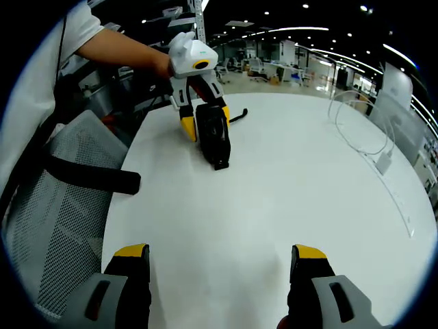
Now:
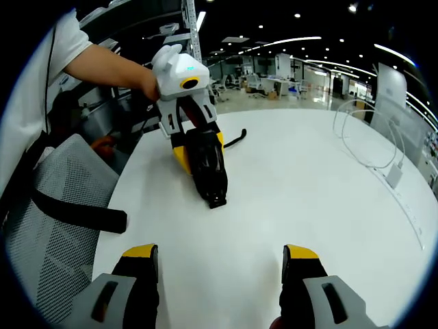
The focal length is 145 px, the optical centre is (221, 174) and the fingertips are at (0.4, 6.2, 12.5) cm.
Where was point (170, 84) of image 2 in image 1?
[184, 65]
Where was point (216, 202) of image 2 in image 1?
[220, 164]
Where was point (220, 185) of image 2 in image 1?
[223, 151]
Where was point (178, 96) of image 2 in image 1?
[189, 75]
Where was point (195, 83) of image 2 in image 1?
[205, 65]
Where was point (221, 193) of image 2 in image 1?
[225, 158]
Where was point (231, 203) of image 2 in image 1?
[233, 167]
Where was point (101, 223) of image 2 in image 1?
[116, 184]
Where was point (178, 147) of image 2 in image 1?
[187, 117]
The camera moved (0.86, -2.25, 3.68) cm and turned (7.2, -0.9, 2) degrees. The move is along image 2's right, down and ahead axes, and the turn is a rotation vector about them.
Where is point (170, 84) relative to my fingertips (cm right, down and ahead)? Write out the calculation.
In image 1: (184, 65)
Lens distortion: noticeable, but triangulation still works here
Without the rotation = (184, 65) rotated by (-7.2, 0.9, -2) degrees = (186, 93)
Parallax in x = 186 − 170 = 16 px
Pixels from centre = 186 − 221 = -35 px
Depth = (focal length × move right − pixels from centre × move ahead) ÷ parallax = (145 × 0.86 − (-35) × 3.68) ÷ 16 = (124.7 − (-128.8)) ÷ 16 = 253.5 ÷ 16 = 15.8 cm
Right of the camera ≈ -6.9 cm
Down from the camera ≈ -11.9 cm
From the fingertips = (right, down, depth) − fingertips = (-6.9, -11.9, 15.8) − (0.4, 6.2, 12.5) = (-7.3, -18.1, 3.3) cm
Is that point where the fingertips would close? no
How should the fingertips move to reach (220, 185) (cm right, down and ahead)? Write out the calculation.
In image 1: (223, 151)
Lens distortion: small
Without the rotation = (223, 151) rotated by (-7.2, 0.9, -2) degrees = (225, 169)
Parallax in y = 169 − 185 = -16 px
Pixels from centre = 169 − 174 = -5 px
Depth = (focal length × move down − pixels from centre × move ahead) ÷ parallax = (145 × (-2.25) − (-5) × 3.68) ÷ (-16) = (-326.25 − (-18.4)) ÷ (-16) = -307.85 ÷ (-16) = 19.2 cm
Right of the camera = (x − centre x) × depth ÷ focal length = (220 − 221) × 19.2 ÷ 145 = -0.1 cm
Down from the camera = (y − centre y) × depth ÷ focal length = (185 − 174) × 19.2 ÷ 145 = 1.5 cm
From the fingertips = (right, down, depth) − fingertips = (-0.1, 1.5, 19.2) − (0.4, 6.2, 12.5) = (-0.5, -4.7, 6.7) cm
Is that point where the fingertips would close? no
